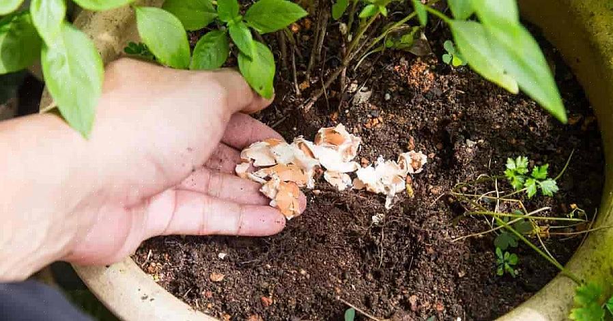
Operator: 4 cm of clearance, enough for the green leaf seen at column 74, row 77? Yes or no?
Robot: Yes
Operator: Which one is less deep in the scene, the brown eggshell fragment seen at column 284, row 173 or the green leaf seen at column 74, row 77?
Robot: The nearer one is the green leaf.
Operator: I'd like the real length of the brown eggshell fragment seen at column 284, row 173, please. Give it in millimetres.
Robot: close to 27 mm
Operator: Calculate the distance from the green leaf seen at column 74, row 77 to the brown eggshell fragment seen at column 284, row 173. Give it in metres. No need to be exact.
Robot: About 0.14 m apart.
